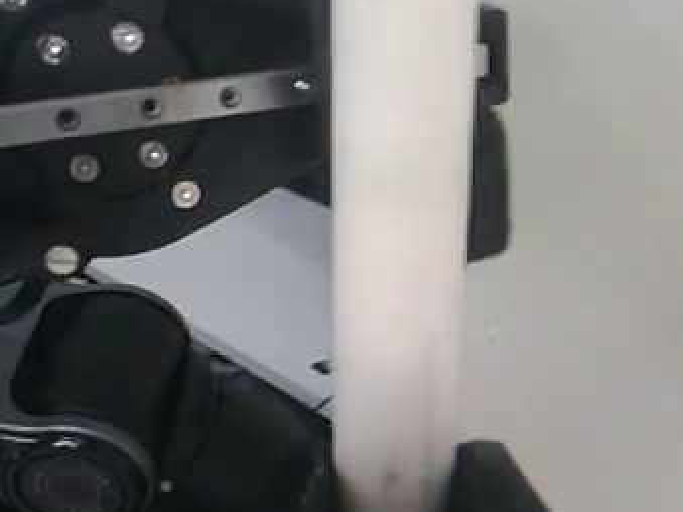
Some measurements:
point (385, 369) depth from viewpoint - 102 mm
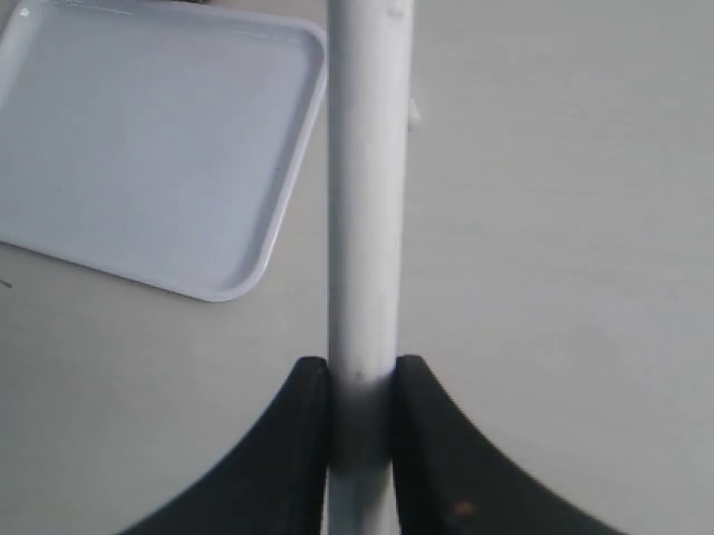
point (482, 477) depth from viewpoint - 73 mm
